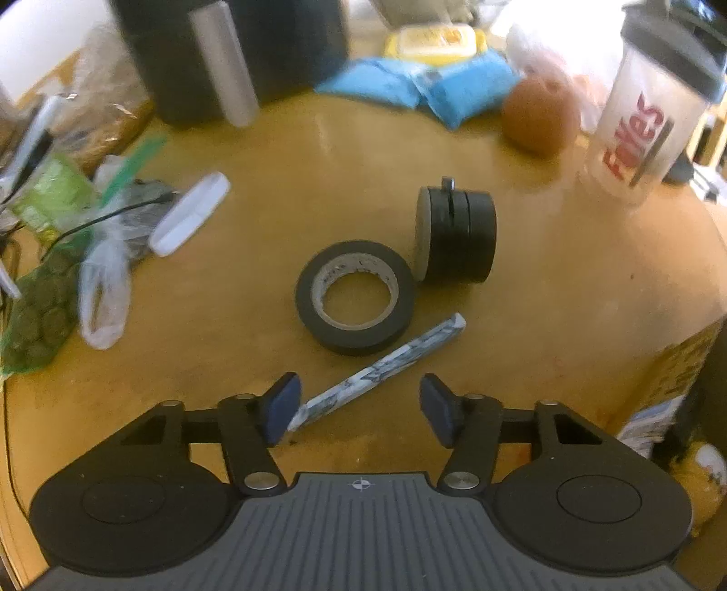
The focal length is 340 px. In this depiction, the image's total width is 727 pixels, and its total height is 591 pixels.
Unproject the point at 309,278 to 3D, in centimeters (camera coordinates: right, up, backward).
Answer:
(-3.2, 1.6, -21.0)

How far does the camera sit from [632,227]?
0.23 meters

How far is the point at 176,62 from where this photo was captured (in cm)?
23.9

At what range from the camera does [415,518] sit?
0.166 ft

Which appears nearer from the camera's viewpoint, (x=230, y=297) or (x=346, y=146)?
(x=230, y=297)

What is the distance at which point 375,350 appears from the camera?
197 millimetres

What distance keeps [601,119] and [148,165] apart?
45.9cm

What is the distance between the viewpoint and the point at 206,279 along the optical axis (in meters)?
0.24

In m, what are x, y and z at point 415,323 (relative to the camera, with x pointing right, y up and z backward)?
(0.034, -0.013, -0.210)

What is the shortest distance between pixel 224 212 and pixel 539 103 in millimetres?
289

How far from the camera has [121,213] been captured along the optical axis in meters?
0.24

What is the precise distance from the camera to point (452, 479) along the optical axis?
0.200 ft

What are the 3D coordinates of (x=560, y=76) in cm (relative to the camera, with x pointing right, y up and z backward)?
(21.6, 24.6, -25.6)

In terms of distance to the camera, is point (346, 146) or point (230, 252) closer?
point (230, 252)

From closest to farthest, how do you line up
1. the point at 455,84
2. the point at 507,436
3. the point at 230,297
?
1. the point at 507,436
2. the point at 230,297
3. the point at 455,84

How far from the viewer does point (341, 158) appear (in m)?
0.28

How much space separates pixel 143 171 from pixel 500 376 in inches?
15.94

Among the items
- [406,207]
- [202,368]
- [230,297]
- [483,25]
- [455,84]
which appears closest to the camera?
[202,368]

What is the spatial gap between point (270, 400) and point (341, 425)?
0.10m

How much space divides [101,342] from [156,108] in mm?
290

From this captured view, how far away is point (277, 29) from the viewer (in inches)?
10.03

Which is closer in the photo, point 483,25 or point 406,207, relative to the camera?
point 406,207

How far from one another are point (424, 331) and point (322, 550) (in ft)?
0.56
